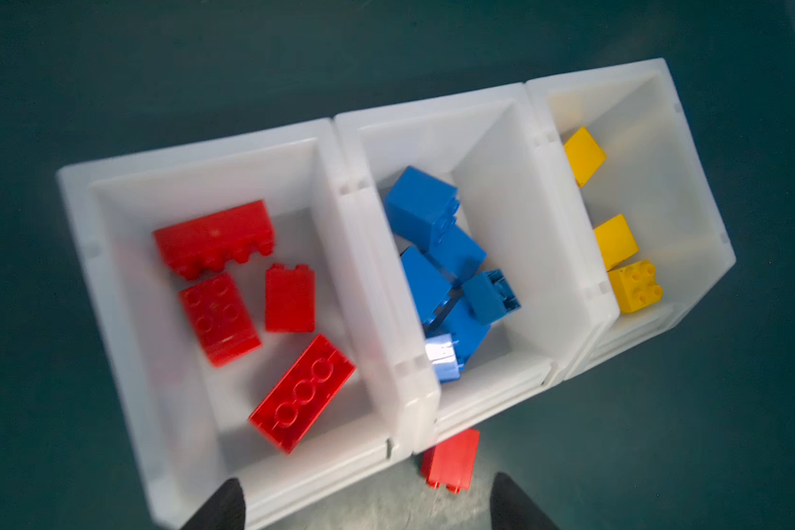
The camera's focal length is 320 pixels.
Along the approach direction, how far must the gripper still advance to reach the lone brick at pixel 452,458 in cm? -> 9 centimeters
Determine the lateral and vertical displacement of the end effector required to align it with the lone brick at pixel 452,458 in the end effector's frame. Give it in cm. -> Right by 6 centimeters; down by 10 centimeters
